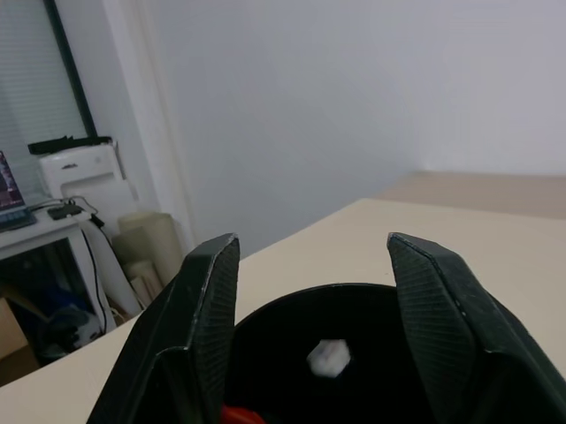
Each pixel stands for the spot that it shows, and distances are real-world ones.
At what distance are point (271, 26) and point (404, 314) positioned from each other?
878mm

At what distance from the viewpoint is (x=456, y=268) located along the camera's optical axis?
0.07 metres

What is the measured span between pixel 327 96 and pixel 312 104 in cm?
4.4

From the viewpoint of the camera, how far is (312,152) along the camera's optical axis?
859 millimetres

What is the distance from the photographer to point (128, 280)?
1.24 metres

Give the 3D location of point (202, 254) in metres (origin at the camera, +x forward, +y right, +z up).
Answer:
(0.079, -0.018, -0.009)

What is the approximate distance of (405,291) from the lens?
0.303 feet

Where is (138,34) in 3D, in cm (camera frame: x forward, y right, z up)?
(118.6, -50.0, 62.1)

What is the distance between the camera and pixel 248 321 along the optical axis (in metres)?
0.18

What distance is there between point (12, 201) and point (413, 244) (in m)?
1.34

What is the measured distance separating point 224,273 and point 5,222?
123.3 centimetres

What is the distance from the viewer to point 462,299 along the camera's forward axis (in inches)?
2.57

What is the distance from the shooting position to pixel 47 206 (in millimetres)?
1139

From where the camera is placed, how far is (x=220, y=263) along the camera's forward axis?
81 mm

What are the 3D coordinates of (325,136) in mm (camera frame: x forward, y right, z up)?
(824, 97, 185)

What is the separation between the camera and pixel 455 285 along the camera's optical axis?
0.224 ft

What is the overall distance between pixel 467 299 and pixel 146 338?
60 mm
